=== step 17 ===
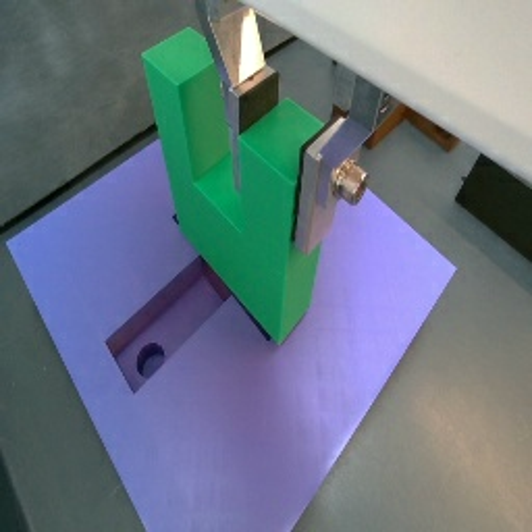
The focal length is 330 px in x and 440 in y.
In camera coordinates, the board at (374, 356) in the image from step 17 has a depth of 20.3 centimetres.
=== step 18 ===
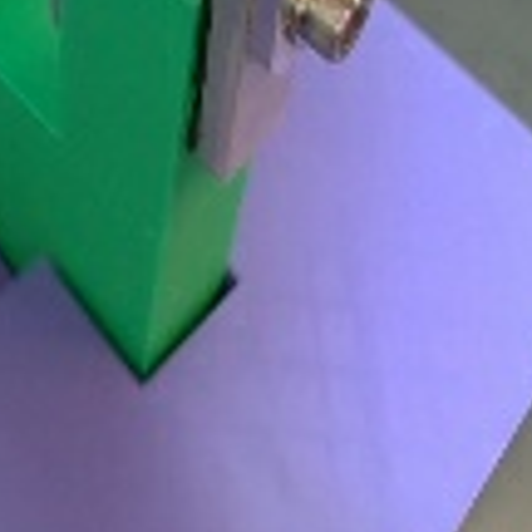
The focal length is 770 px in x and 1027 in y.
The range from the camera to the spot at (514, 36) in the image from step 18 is 35.2 centimetres.
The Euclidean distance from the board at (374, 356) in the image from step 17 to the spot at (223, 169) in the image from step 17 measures 12.7 centimetres.
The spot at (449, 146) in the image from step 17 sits 36.8 centimetres from the camera.
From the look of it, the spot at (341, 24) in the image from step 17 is 7.0 centimetres from the camera.
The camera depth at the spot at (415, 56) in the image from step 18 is 24.5 centimetres.
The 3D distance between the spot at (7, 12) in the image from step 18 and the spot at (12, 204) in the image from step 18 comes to 3.6 centimetres.
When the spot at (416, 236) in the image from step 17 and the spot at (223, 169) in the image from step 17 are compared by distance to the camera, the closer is the spot at (223, 169) in the image from step 17.
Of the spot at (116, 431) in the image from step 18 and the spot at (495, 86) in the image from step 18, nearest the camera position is the spot at (116, 431) in the image from step 18.
